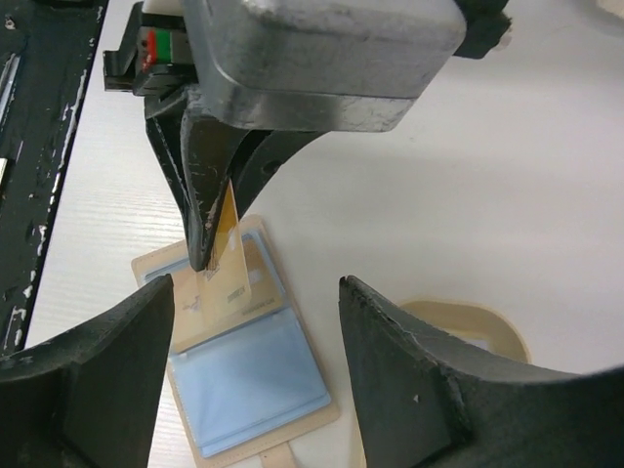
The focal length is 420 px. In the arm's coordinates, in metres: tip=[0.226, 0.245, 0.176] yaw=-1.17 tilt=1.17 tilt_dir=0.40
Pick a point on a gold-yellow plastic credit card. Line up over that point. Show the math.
Gold-yellow plastic credit card: at (220, 277)
Spot straight below the gripper: (255, 321)
Offset right in the picture ≈ -0.018 m
Offset up in the picture ≈ 0.015 m
Picture right, in the arm's axes = (cos(yaw), sin(yaw)) = (cos(-1.17), sin(-1.17)) = (0.390, -0.921)
Picture up, in the arm's axes = (-sin(yaw), cos(yaw)) = (0.921, 0.390)
Move = offset right × picture right + offset up × picture up = -0.018 × (0.390, -0.921) + 0.015 × (0.921, 0.390) = (0.007, 0.022) m
New position = tip + move = (0.226, 0.245) + (0.007, 0.022) = (0.233, 0.267) m
Length of the move = √(0.007² + 0.022²) = 0.023 m
Already lined up (within 0.02 m)? 0.023 ≥ 0.02, so no
